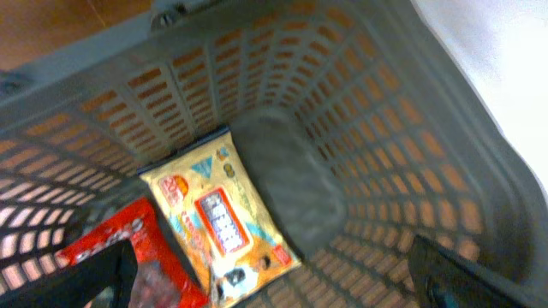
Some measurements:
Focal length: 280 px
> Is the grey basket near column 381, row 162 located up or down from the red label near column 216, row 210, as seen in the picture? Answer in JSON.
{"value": "up"}
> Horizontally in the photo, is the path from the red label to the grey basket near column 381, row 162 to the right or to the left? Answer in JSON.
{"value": "right"}
